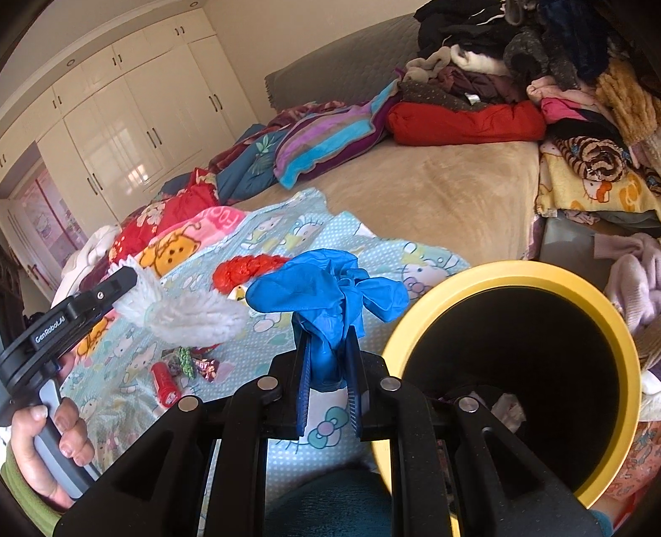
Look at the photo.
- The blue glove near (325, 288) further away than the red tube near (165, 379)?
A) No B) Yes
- A
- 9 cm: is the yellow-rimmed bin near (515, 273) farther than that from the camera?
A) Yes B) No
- A
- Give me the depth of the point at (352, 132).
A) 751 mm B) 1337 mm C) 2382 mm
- A
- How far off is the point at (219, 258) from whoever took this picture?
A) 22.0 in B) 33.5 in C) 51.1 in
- A
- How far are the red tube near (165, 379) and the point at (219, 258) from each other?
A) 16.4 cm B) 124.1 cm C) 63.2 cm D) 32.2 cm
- D
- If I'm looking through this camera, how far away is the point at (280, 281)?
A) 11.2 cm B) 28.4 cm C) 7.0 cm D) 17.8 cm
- A
